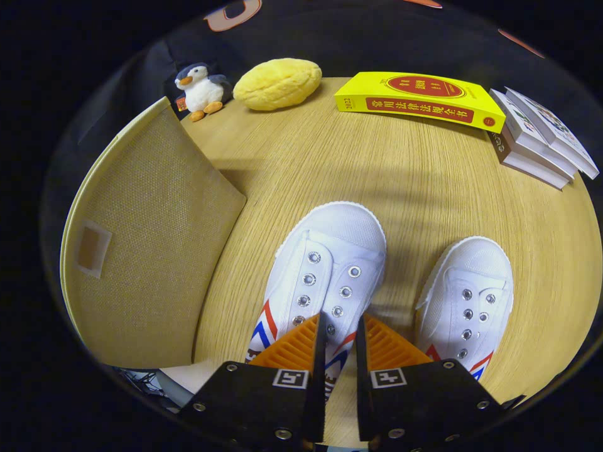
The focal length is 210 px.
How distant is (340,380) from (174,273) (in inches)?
7.08

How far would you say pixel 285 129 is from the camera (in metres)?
0.309

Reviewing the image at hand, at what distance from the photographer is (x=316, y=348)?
9.2cm

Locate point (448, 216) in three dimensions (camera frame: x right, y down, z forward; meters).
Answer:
(0.149, -0.013, 0.173)

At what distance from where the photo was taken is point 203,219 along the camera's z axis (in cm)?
18.7

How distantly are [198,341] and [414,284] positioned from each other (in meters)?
0.245

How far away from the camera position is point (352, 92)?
0.259 meters

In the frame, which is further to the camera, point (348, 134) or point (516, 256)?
point (348, 134)

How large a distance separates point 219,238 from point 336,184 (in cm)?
14.6

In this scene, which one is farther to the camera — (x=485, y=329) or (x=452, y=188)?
(x=452, y=188)

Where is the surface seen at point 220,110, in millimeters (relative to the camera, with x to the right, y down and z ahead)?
(-242, -360, 453)

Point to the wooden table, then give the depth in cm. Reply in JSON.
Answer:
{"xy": [408, 182], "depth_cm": 20.4}

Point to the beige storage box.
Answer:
(144, 245)

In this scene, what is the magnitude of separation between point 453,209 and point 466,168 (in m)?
0.086

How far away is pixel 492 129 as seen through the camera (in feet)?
0.548

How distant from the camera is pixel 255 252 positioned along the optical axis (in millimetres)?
207

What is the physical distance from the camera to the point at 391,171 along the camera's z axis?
217 millimetres

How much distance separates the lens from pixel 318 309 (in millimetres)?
130

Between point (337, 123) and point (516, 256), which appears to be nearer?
point (516, 256)
